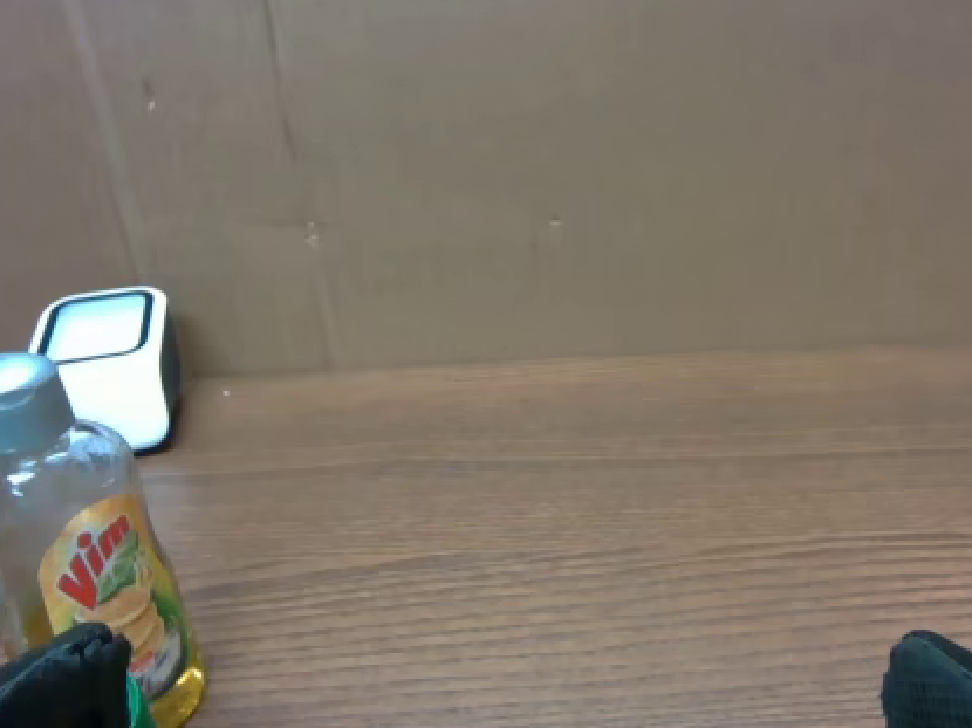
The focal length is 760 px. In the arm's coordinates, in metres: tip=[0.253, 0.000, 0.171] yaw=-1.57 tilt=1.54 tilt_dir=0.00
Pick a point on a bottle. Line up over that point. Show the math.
Bottle: at (64, 546)
Going straight down, the gripper lands: below the image
Offset right in the image: about -0.165 m
Offset up in the image: about 0.140 m
Image right, in the arm's axes = (cos(yaw), sin(yaw)) = (cos(-1.57), sin(-1.57)) = (0.001, -1.000)
Image up, in the arm's axes = (-sin(yaw), cos(yaw)) = (1.000, 0.001)
Move = offset right * image right + offset up * image up = -0.165 * (0.001, -1.000) + 0.140 * (1.000, 0.001) = (0.140, 0.165) m
New position = tip + move = (0.253, 0.000) + (0.140, 0.165) = (0.393, 0.165) m
Distance to move = sqrt(0.140^2 + 0.165^2) = 0.216 m
Lined up to begin with (within 0.02 m)? 0.216 >= 0.02, so no
